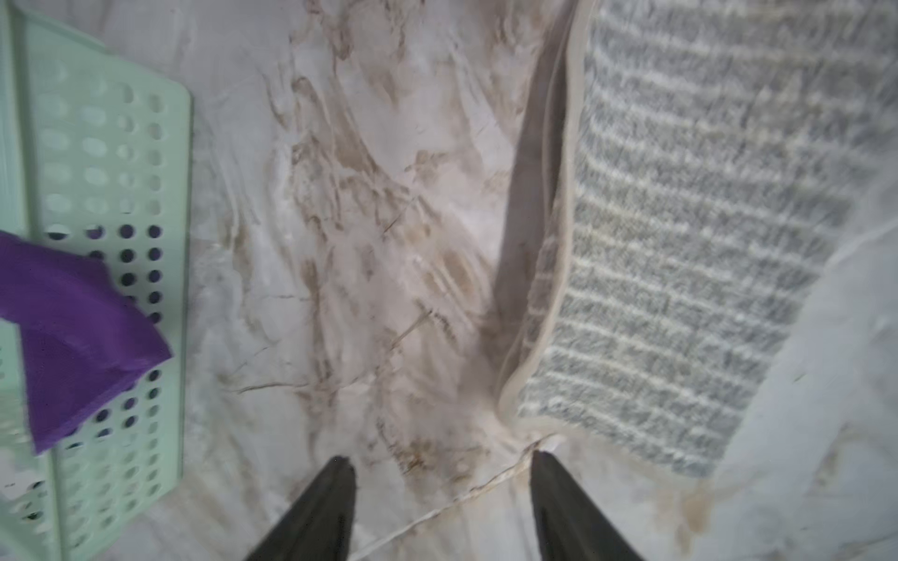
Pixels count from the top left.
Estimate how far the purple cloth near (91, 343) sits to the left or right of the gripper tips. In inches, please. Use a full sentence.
The arm's lateral step to align the jaws with the purple cloth is 7.3 in to the left.

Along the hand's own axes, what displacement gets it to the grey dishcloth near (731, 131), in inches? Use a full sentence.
In gripper coordinates, the offset from the fingertips to the grey dishcloth near (731, 131) is 4.5 in to the right, 3.3 in up and 3.0 in forward.

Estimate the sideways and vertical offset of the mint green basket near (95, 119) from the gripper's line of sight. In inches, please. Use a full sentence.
To face the mint green basket head-on, the hand should translate 7.0 in to the left and 3.5 in up.

